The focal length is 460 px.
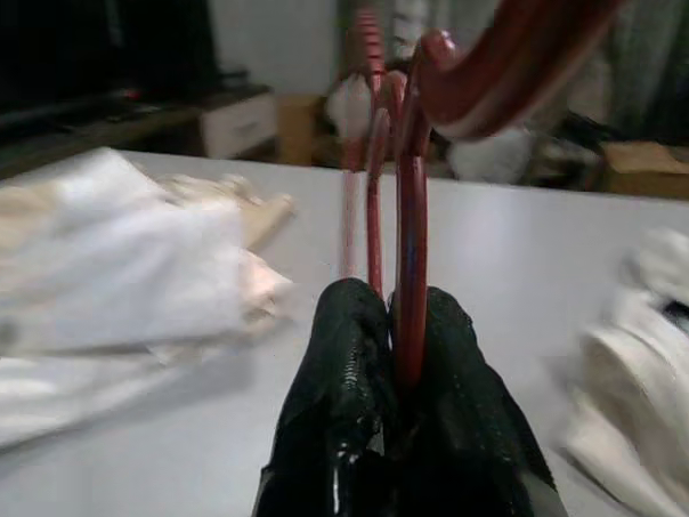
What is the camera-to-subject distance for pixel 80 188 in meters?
0.299

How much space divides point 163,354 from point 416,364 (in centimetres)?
30.0

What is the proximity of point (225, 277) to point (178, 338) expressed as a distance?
0.054 meters

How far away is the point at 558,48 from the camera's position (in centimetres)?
4.5

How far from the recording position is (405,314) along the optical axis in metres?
0.070

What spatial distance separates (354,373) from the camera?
6.3cm

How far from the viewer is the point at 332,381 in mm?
63

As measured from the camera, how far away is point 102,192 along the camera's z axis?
11.98 inches

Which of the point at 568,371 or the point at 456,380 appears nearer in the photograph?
the point at 456,380

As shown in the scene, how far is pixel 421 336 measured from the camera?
7.0 centimetres

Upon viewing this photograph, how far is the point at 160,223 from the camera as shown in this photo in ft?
1.009

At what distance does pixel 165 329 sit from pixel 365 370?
0.901 feet

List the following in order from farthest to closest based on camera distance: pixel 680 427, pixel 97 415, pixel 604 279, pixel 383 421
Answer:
pixel 604 279, pixel 97 415, pixel 680 427, pixel 383 421

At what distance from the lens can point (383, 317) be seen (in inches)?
3.17

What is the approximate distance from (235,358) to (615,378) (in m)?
0.237

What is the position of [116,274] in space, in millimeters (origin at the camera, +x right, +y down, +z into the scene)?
(-144, 10, 294)

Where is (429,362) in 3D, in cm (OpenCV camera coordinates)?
(1.3, 1.6, 7.0)

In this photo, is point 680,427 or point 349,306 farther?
point 680,427

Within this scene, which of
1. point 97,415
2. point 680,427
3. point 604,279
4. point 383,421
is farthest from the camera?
point 604,279

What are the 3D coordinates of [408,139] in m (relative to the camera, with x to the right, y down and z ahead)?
(0.010, -0.018, 0.071)

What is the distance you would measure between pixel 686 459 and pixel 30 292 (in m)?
0.367

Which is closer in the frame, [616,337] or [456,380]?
[456,380]

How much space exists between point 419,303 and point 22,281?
0.303m
